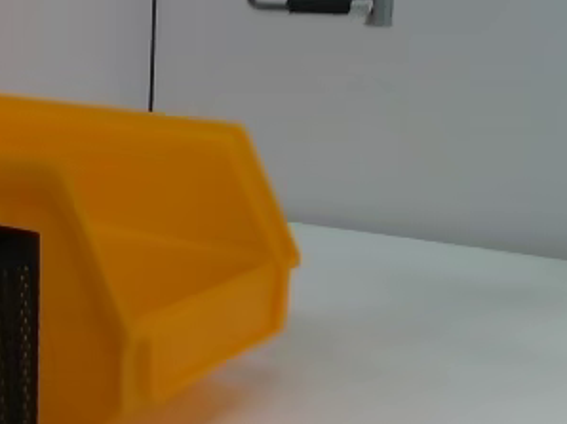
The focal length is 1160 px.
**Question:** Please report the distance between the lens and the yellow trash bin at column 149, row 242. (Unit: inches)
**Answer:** That's 22.4 in.

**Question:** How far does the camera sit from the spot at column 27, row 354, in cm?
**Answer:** Roughly 37.3 cm from the viewpoint.

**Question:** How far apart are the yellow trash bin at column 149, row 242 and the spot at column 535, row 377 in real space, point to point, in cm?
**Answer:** That's roughly 20.3 cm.

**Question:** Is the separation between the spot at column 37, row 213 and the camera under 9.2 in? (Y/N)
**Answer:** N

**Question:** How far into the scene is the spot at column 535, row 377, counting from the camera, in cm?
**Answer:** Somewhere near 58.0 cm.

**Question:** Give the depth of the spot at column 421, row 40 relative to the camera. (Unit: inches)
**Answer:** Its depth is about 33.0 in.

